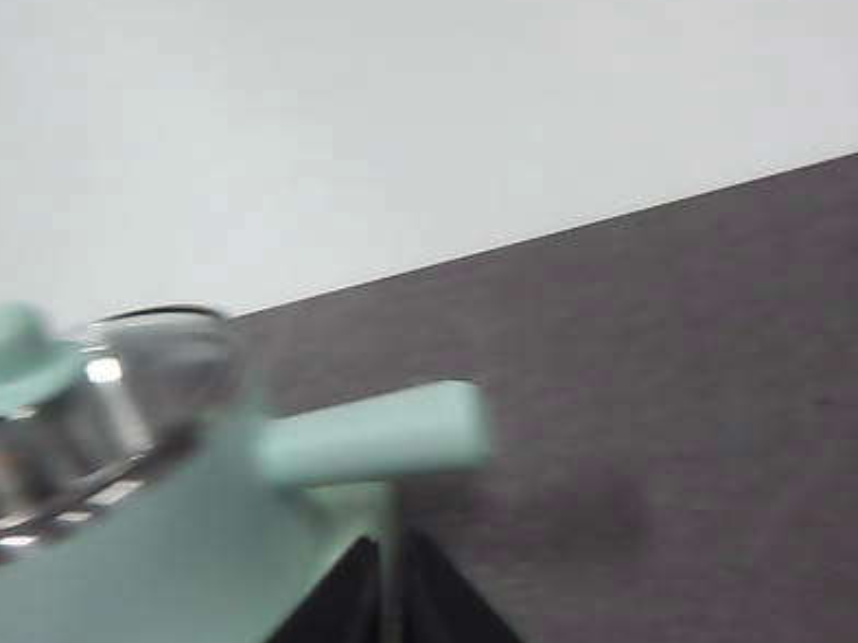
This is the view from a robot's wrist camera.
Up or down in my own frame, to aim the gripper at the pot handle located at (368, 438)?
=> Move down.
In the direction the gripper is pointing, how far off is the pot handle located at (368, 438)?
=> 20.4 centimetres more.
